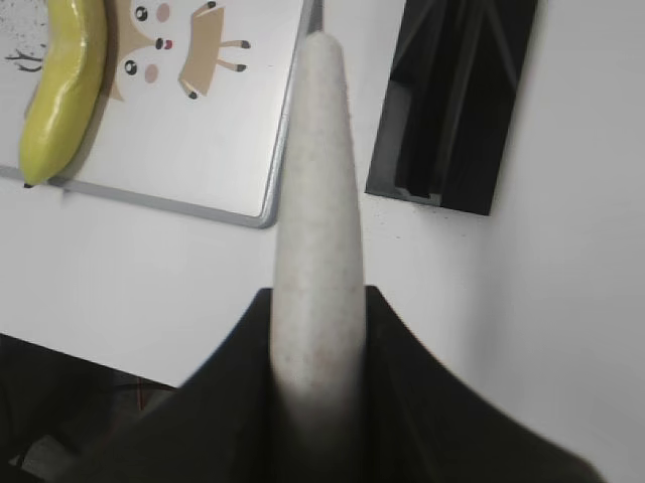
* **point 130,243 distance to camera (cm):** 36
* **closest to lens, point 352,231 or point 93,49:** point 352,231
* **lens-to-point 57,170 distance (cm):** 35
* **3D distance between point 352,231 and point 93,49 (cm):** 31
* **distance from camera to point 117,101 (cm):** 36
* **point 54,334 distance to camera (cm):** 37
* **point 37,304 depth value (cm):** 38
